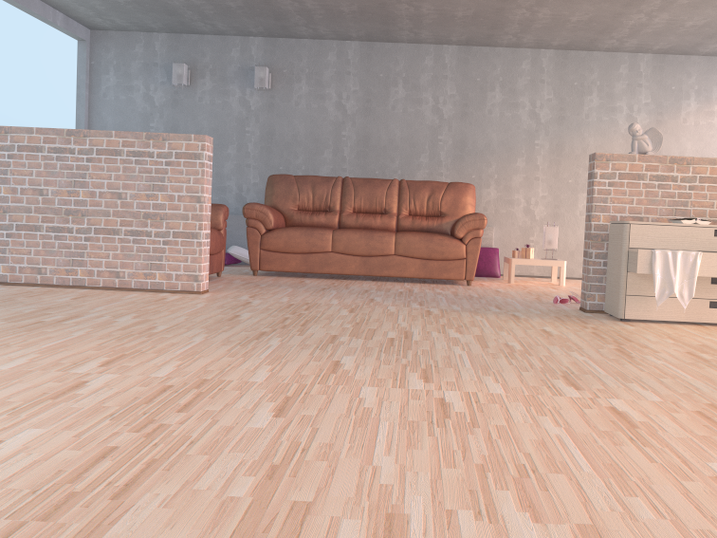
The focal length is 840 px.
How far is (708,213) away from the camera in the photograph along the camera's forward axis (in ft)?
17.8

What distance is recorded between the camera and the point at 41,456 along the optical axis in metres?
1.87

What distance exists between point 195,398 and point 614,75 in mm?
7631

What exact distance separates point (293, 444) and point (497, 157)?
7428mm

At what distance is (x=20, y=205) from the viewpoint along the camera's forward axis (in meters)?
5.72

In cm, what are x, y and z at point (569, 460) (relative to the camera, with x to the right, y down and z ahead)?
(50, 45, 197)

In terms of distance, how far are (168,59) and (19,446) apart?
7910mm

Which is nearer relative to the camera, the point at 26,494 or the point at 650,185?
the point at 26,494

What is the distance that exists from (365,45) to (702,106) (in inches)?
146

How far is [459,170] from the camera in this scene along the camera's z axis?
912cm

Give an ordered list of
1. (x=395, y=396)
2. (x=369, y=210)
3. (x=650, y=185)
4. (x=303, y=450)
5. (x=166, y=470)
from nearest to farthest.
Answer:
1. (x=166, y=470)
2. (x=303, y=450)
3. (x=395, y=396)
4. (x=650, y=185)
5. (x=369, y=210)

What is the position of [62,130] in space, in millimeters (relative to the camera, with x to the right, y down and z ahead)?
(-1957, -916, 5668)

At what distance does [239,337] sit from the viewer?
12.4ft

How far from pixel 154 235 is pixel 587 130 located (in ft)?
17.2

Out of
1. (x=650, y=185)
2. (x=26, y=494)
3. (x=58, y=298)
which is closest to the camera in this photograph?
(x=26, y=494)

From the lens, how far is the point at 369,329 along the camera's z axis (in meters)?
4.20

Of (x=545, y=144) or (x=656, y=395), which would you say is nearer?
(x=656, y=395)

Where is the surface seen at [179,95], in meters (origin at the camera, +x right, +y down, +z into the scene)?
(-1.95, -1.89, 9.28)

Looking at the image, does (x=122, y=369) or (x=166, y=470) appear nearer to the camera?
(x=166, y=470)

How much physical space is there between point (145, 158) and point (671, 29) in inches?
201

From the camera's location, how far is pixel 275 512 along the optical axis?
1561 millimetres

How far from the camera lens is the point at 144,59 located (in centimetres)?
928

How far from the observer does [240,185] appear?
929 centimetres
